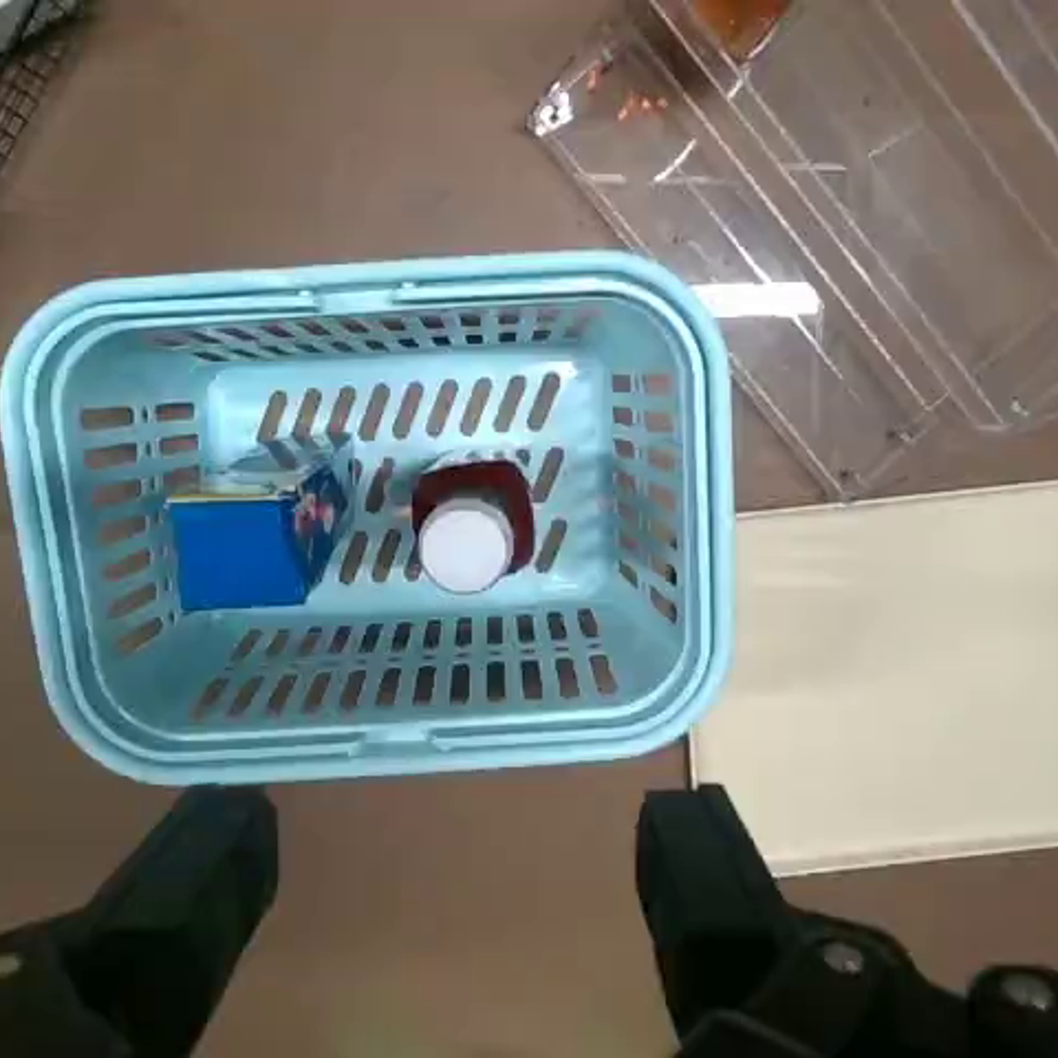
how far apart the basket at (378, 748) and the box at (245, 554)

Roughly 11.2 cm

What does the basket measure across?

Roughly 32.0 cm

Depth of the box from the viewer?

Roughly 37.5 cm

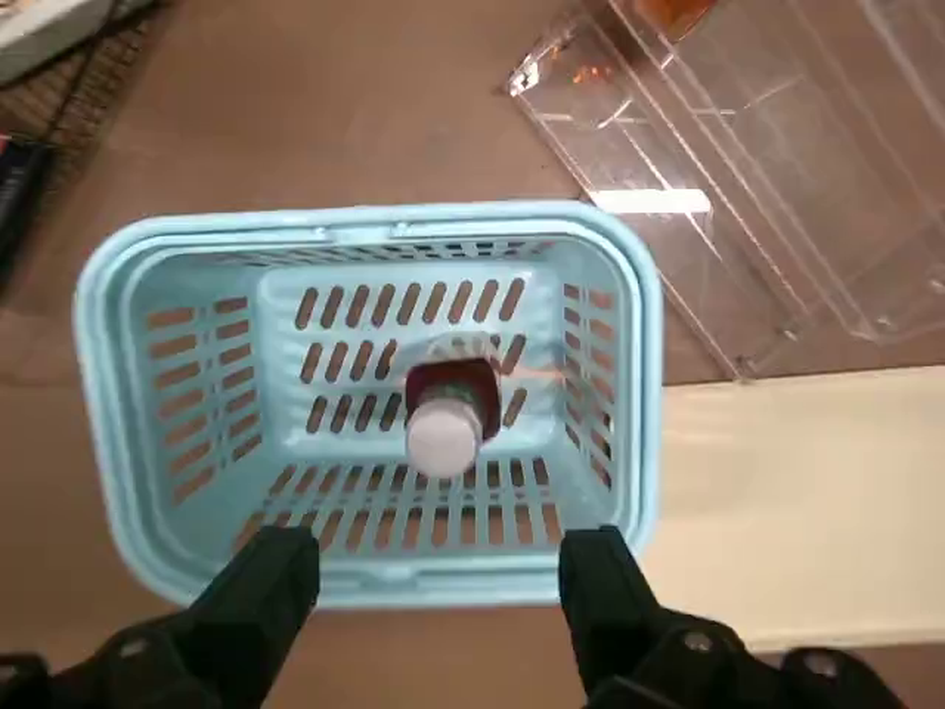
how far apart the Oriental Leaf at (446, 420) and the light blue shopping basket at (635, 338)

Roughly 11.3 cm

What does the light blue shopping basket measure across?

Roughly 32.1 cm

Depth of the Oriental Leaf from the viewer?

Roughly 29.7 cm

